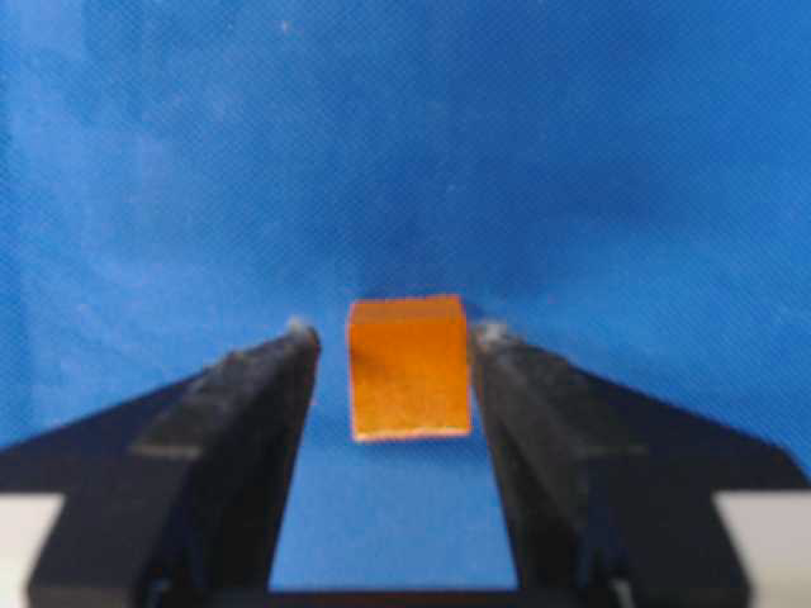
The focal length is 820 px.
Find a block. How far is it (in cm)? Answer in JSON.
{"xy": [408, 367], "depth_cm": 17.2}
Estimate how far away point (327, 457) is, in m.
0.200
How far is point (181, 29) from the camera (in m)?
0.179
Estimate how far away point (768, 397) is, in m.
0.200
